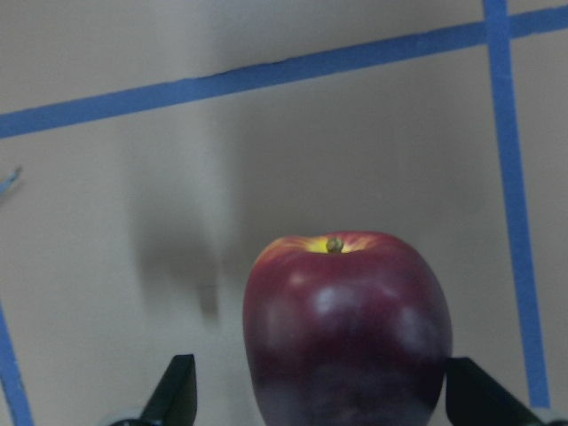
line length the spot at pixel (499, 305) to the spot at pixel (98, 63) (millimetres) ... 207
estimated 3D distance, the spot at pixel (267, 30) to the spot at pixel (299, 23) (millimetres) ... 14
direct distance the spot at pixel (434, 88)–the spot at pixel (131, 138) (millimetres) ... 132
lens-to-spot at pixel (434, 88) distance (millimetres) ... 179
the spot at pixel (131, 138) camera distance (millimetres) ... 174
the spot at pixel (499, 305) observed depth (millimetres) ... 192
camera depth of the spot at pixel (299, 23) (millimetres) ... 172
camera depth of the spot at pixel (267, 30) (millimetres) ... 172
